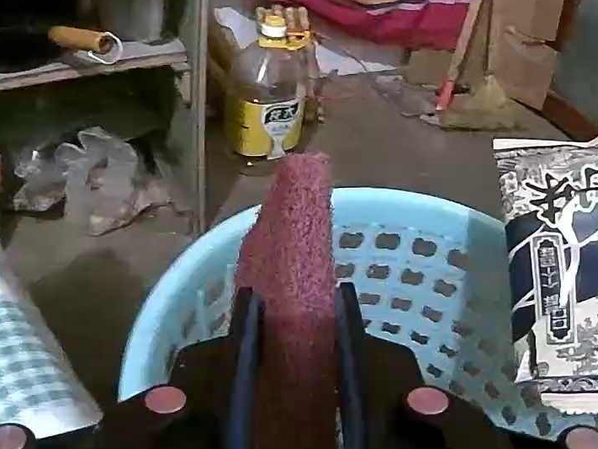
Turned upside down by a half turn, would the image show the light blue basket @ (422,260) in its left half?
yes

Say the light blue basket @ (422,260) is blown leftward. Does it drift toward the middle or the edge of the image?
the middle

